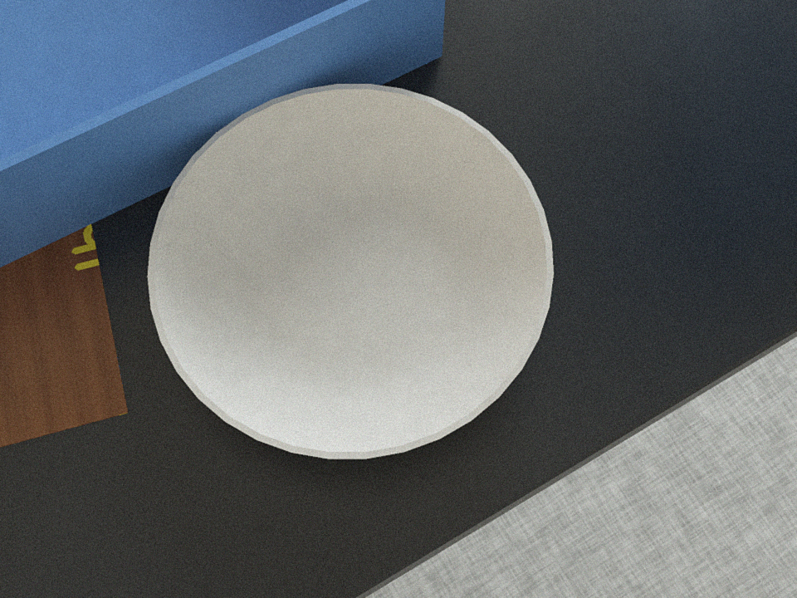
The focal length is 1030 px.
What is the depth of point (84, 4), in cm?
56.2
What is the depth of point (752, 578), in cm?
132.9
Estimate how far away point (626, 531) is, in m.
1.35
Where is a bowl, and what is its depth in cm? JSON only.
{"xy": [350, 271], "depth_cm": 50.6}
